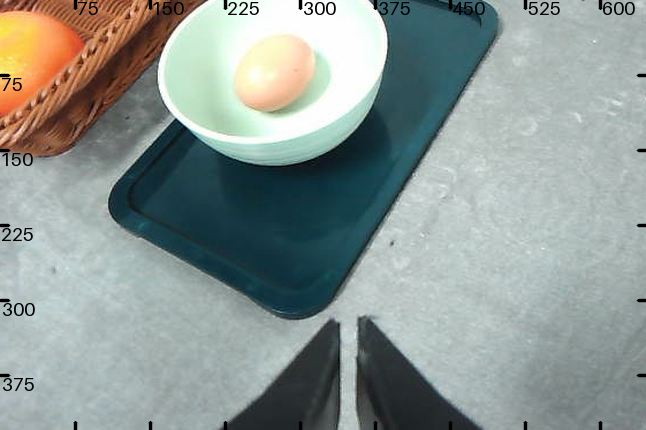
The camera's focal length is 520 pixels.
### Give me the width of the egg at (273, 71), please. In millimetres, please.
54

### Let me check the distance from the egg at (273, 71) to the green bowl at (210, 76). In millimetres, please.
40

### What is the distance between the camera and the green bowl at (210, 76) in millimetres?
321

